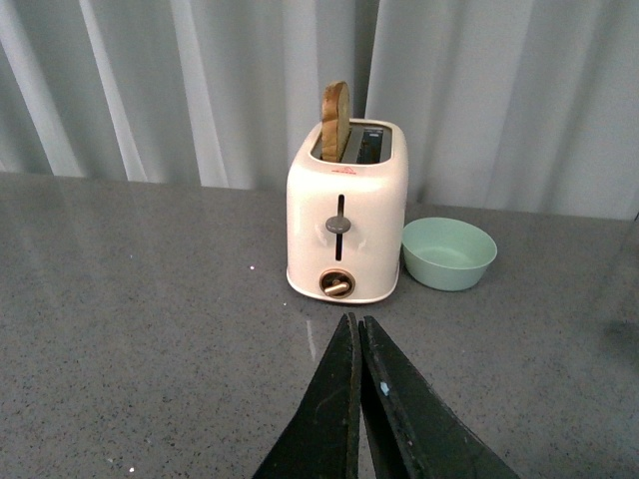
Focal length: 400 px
<question>Estimate how far from the lens the spot at (x=510, y=23) is.</question>
<answer>52.2cm</answer>
<question>Which one is more distant from the lens: the spot at (x=532, y=83) or the spot at (x=558, y=195)?</question>
<answer>the spot at (x=558, y=195)</answer>
<question>Distance, the spot at (x=32, y=132) to the spot at (x=623, y=298)?</question>
<answer>101.1cm</answer>
<question>What's the z-distance of the spot at (x=423, y=330) from the camera?</question>
<answer>43.6cm</answer>
<question>Not the pixel distance, the real one: how far is the spot at (x=532, y=83) from the spot at (x=558, y=195)?</question>
<answer>20.6cm</answer>
<question>Quick one: how much further out is the spot at (x=32, y=132) than the spot at (x=623, y=298)?</question>
<answer>27.5cm</answer>
<question>what depth is the spot at (x=407, y=68) at</question>
<answer>58.9cm</answer>
<question>I want to know how far the spot at (x=407, y=68) is from the spot at (x=510, y=23).</question>
<answer>14.2cm</answer>
